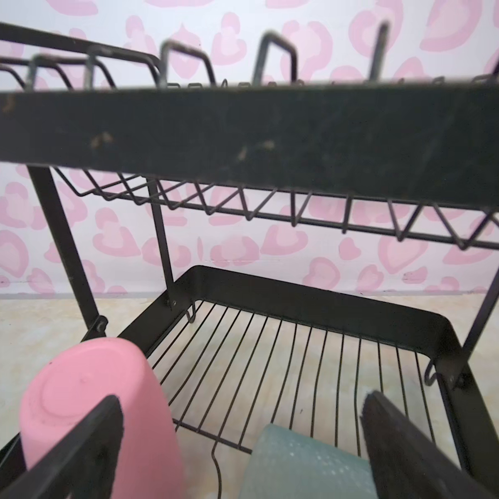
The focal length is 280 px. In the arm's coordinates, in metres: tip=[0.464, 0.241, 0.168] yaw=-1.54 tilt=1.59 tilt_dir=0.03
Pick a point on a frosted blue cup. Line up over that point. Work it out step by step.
Frosted blue cup: at (304, 467)
Where the gripper would land: (236, 410)
Offset right in the picture ≈ 0.031 m
Offset up in the picture ≈ 0.016 m (measured parallel to the ground, though from here the point appears below the landing spot)
Picture right, in the arm's axes = (cos(yaw), sin(yaw)) = (cos(-1.54), sin(-1.54)) = (0.031, -1.000)
Picture up, in the arm's axes = (-sin(yaw), cos(yaw)) = (1.000, 0.031)
Move = offset right × picture right + offset up × picture up = 0.031 × (0.031, -1.000) + 0.016 × (1.000, 0.031) = (0.017, -0.031) m
Goal = tip + move = (0.464, 0.241) + (0.017, -0.031) = (0.481, 0.210) m
Distance to move = √(0.017² + (-0.031)²) = 0.035 m
Lined up before moving (within 0.02 m)? 0.035 ≥ 0.02, so no
